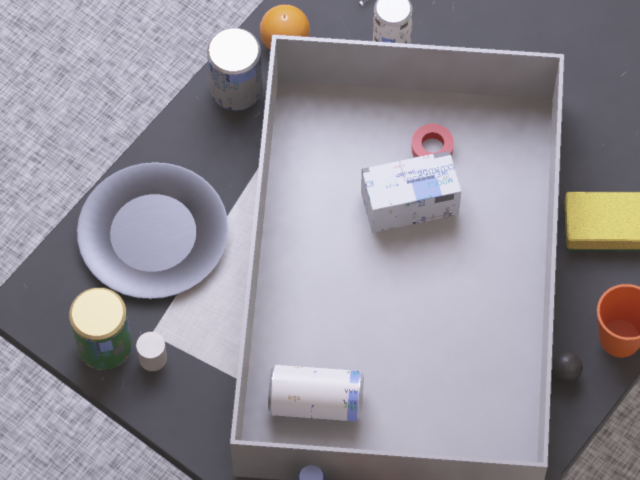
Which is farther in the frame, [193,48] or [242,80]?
[193,48]

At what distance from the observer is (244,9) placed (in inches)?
170.68

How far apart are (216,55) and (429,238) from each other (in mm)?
385

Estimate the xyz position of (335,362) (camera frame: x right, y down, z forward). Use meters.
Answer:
(0.021, 0.164, 3.115)

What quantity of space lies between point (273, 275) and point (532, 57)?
0.46 meters

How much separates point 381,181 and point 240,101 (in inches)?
9.82

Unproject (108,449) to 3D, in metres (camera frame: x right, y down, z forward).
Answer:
(-0.359, 0.356, 3.958)

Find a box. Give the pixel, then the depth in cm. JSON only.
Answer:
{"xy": [410, 191], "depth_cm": 314.6}

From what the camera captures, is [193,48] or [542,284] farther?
[193,48]

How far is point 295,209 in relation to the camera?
321.4cm

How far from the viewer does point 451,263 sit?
10.424 feet

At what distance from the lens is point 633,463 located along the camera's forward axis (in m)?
3.94

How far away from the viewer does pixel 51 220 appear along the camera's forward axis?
414.7cm

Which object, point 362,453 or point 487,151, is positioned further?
point 487,151

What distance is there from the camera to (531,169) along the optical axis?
3240 millimetres

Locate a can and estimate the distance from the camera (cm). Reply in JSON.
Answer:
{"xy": [315, 393], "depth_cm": 302.7}

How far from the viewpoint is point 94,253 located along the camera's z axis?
3176 millimetres

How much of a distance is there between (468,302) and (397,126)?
286 mm

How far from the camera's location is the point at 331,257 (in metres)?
3.18
